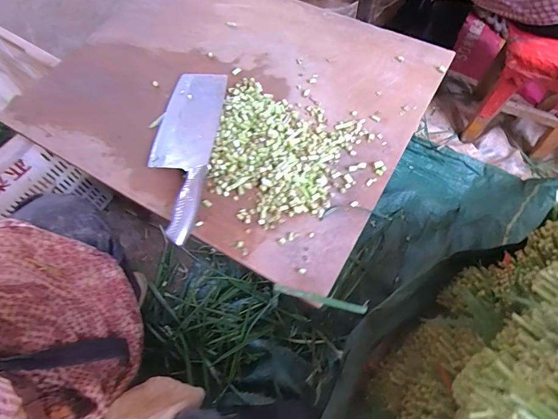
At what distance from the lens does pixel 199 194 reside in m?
0.457

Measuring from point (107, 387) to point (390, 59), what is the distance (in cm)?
65.1

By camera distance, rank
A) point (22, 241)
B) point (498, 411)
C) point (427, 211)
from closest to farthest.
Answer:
point (498, 411)
point (22, 241)
point (427, 211)

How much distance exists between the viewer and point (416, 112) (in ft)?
1.693

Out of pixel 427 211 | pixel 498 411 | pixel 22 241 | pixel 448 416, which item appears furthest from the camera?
pixel 427 211

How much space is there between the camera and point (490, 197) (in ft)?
2.779

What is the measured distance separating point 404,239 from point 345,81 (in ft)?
1.508

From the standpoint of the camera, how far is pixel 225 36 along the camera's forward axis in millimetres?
593

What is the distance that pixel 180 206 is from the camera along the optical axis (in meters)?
0.433

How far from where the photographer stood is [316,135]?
1.632 feet

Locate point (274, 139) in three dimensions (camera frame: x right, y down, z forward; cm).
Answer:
(-0.7, -10.1, 48.9)

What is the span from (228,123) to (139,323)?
349 millimetres

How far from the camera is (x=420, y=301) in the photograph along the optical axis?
688mm

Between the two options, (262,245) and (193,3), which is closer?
(262,245)

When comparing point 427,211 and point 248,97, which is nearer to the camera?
point 248,97

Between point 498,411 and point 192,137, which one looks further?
point 192,137

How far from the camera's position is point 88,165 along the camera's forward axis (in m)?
0.489

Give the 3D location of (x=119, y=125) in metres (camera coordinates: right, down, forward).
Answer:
(-0.241, -0.127, 0.514)

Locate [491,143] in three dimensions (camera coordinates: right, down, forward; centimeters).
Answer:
(58.3, -18.1, 93.1)

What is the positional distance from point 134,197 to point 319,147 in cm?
26.9

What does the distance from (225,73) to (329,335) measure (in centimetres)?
55.0

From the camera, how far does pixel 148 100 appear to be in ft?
1.765

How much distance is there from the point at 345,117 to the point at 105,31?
46.3cm
